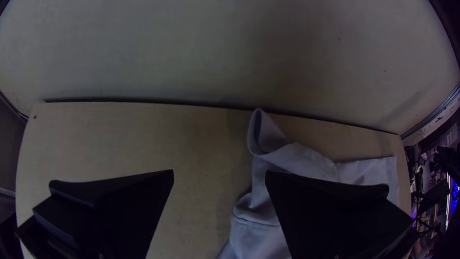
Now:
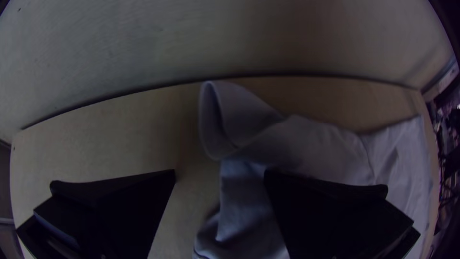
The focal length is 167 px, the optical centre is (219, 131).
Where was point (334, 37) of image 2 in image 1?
[327, 97]
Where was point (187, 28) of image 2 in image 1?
[246, 80]
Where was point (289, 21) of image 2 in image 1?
[302, 87]
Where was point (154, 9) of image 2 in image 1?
[235, 65]
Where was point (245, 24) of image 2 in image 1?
[278, 85]
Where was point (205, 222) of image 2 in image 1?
[241, 200]
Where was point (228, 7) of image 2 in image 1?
[273, 75]
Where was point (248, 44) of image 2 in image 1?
[274, 96]
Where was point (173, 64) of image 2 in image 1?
[226, 98]
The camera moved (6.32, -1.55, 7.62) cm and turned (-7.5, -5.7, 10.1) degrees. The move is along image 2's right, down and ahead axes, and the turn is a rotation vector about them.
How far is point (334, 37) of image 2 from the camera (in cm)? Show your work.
In image 1: (327, 97)
Lens distortion: too large to triangulate
Depth by eye ≈ 12.4 cm
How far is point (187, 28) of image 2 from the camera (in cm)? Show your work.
In image 1: (246, 80)
Lens distortion: too large to triangulate
Depth by eye ≈ 10.7 cm
